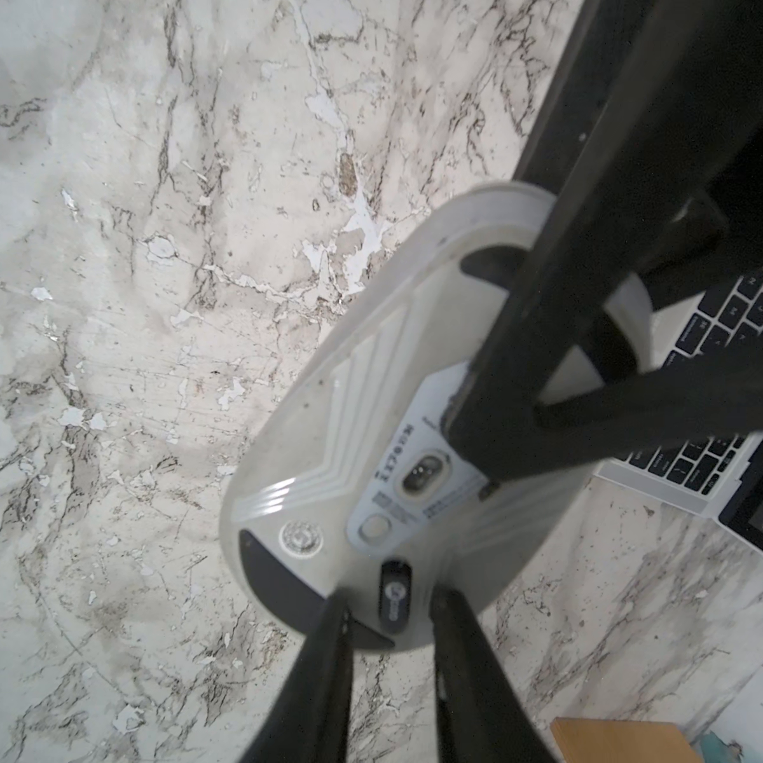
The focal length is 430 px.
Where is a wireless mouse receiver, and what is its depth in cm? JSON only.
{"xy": [395, 594], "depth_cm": 9.0}
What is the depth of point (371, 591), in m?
0.094
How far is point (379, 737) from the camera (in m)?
0.350
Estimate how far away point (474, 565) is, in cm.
9.2
